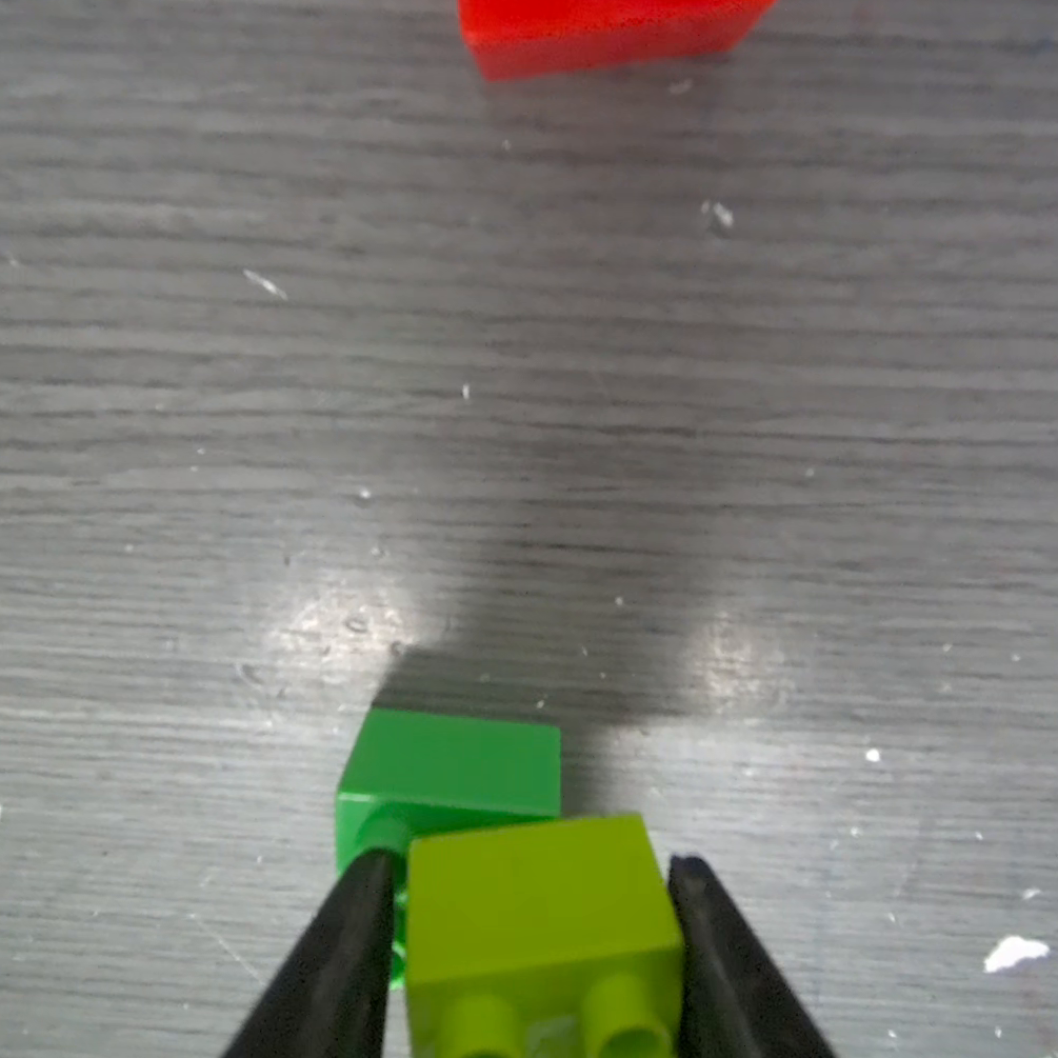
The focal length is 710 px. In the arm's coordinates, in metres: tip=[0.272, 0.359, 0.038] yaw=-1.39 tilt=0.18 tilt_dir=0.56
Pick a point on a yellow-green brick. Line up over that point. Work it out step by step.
Yellow-green brick: pixel (542, 910)
Where the gripper would land: (553, 890)
Error right in the picture ≈ 0.000 m
Error up in the picture ≈ 0.009 m (measured in the arm's xy plane; from this camera angle, the point appears below the landing spot)
Picture right, in the arm's axes = (cos(yaw), sin(yaw)) = (cos(-1.39), sin(-1.39)) = (0.180, -0.984)
Picture up, in the arm's axes = (-sin(yaw), cos(yaw)) = (0.984, 0.180)
Move = error right · picture right + error up · picture up = 0.000 · (0.180, -0.984) + 0.009 · (0.984, 0.180) = (0.009, 0.002) m
Goal = tip + move = (0.272, 0.359) + (0.009, 0.002) = (0.281, 0.361) m
Length of the move = √(0.009² + 0.002²) = 0.009 m
Lined up already (within 0.02 m)? 0.009 < 0.02, so yes
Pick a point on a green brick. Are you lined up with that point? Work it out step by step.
Green brick: pixel (453, 762)
Where the gripper would land: (553, 890)
Error right in the picture ≈ -0.016 m
Error up in the picture ≈ 0.009 m
Picture right, in the arm's axes = (cos(yaw), sin(yaw)) = (cos(-1.39), sin(-1.39)) = (0.180, -0.984)
Picture up, in the arm's axes = (-sin(yaw), cos(yaw)) = (0.984, 0.180)
Move = error right · picture right + error up · picture up = -0.016 · (0.180, -0.984) + 0.009 · (0.984, 0.180) = (0.006, 0.017) m
Goal = tip + move = (0.272, 0.359) + (0.006, 0.017) = (0.278, 0.376) m
Length of the move = √(0.006² + 0.017²) = 0.018 m
Lined up (within 0.02 m)? 0.018 < 0.02, so yes
